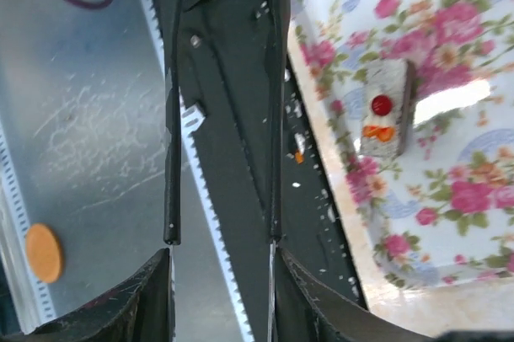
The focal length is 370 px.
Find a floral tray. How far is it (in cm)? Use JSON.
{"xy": [476, 205], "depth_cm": 24.7}
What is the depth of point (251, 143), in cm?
33.7
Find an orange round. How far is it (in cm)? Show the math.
Pixel: (44, 254)
Endpoints: (34, 224), (53, 281)
Apparent span = √((53 - 34)² + (281 - 224)²) = 60 px
Actual span ≈ 9.1 cm
Distance = focal length · actual span / apparent span = 370 · 9.1 / 60 = 56.1 cm
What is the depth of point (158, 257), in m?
0.127
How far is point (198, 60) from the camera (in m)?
0.351
